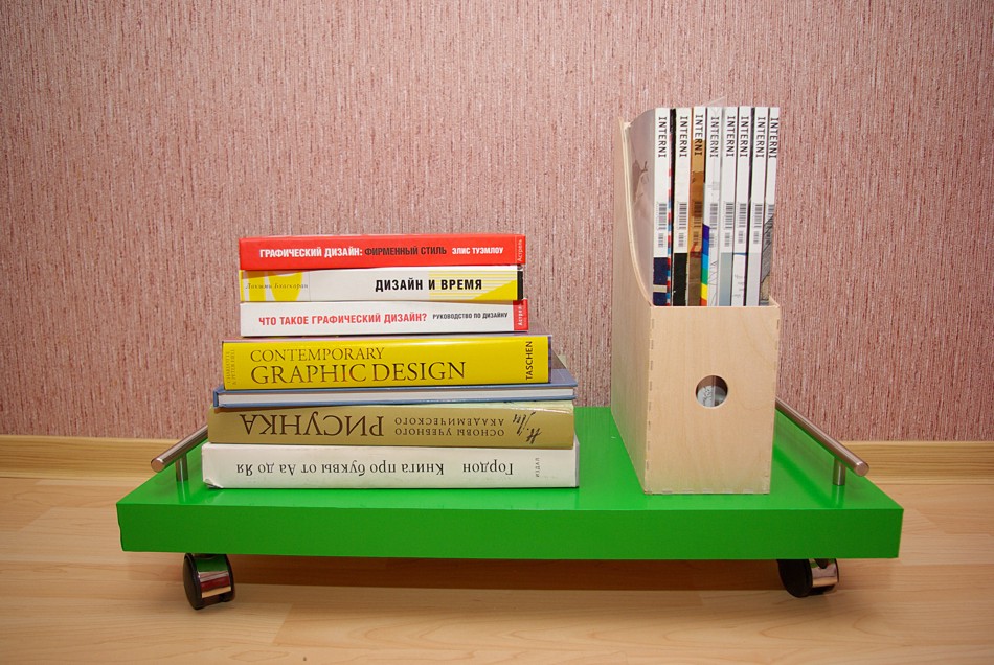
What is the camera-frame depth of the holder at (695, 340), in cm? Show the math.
Edges: (618, 123), (767, 492)
Actual size parallel to the image plane ≈ 36.1 cm
Size in the image = √((767 − 618)² + (492 − 123)²) = 398 px
Focal length ≈ 750 px
Distance = focal length × actual size ÷ size in the image = 750 × 36.1 ÷ 398 = 68.0 cm
